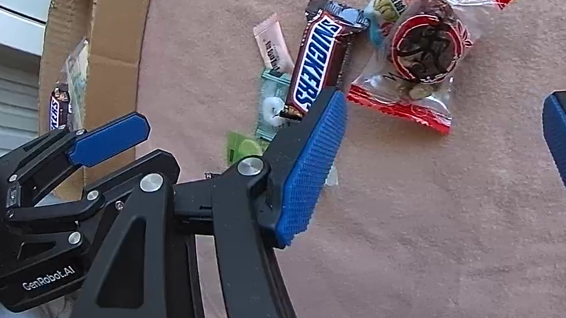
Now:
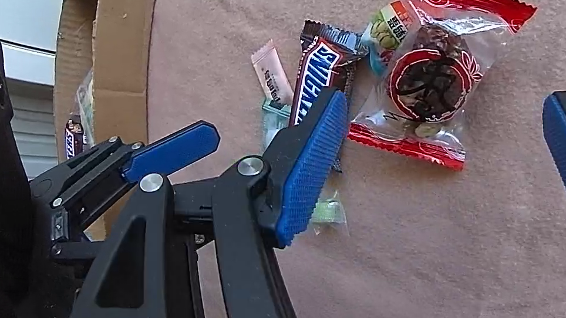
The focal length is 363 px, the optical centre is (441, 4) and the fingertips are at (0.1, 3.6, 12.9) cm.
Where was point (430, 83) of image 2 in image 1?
[427, 46]
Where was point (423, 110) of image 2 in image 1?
[419, 71]
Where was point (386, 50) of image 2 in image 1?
[386, 22]
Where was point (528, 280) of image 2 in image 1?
[506, 243]
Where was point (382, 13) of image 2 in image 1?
out of view
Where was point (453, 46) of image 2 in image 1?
[449, 15]
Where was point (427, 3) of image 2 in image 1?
out of view
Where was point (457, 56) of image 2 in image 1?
[453, 24]
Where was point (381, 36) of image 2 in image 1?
[383, 9]
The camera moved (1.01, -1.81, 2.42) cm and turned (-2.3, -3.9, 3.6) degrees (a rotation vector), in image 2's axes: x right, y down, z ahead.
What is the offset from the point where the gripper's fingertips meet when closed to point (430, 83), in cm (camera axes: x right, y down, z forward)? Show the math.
Same point in image 1: (427, 46)
Lens distortion: small
Corrected for the turn = (427, 46) rotated by (2.3, 3.9, -3.6) degrees = (454, 31)
Parallax in y = 31 − 83 = -52 px
Pixels from centre = 31 − 4 = 27 px
Depth = (focal length × move down − pixels from centre × move ahead) / parallax = (363 × (-1.81) − 27 × 2.42) / (-52) = (-657.03 − 65.34) / (-52) = -722.37 / (-52) = 13.9 cm
Right of the camera = (x − centre x) × depth / focal length = (430 − 441) × 13.9 / 363 = -0.4 cm
Down from the camera = (y − centre y) × depth / focal length = (83 − 4) × 13.9 / 363 = 3.0 cm
Offset = (right, down, depth) − fingertips = (-0.4, 3.0, 13.9) − (0.1, 3.6, 12.9) = (-0.5, -0.6, 1.0) cm
Between the fingers? maybe
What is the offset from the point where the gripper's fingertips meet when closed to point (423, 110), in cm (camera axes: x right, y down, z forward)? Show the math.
Same point in image 1: (419, 71)
Lens distortion: small
Corrected for the turn = (419, 71) rotated by (2.3, 3.9, -3.6) degrees = (448, 56)
Parallax in y = 56 − 110 = -54 px
Pixels from centre = 56 − 4 = 52 px
Depth = (focal length × move down − pixels from centre × move ahead) / parallax = (363 × (-1.81) − 52 × 2.42) / (-54) = (-657.03 − 125.84) / (-54) = -782.87 / (-54) = 14.5 cm
Right of the camera ≈ -0.7 cm
Down from the camera ≈ 4.4 cm
Offset = (right, down, depth) − fingertips = (-0.7, 4.4, 14.5) − (0.1, 3.6, 12.9) = (-0.8, 0.8, 1.6) cm
Between the fingers? maybe
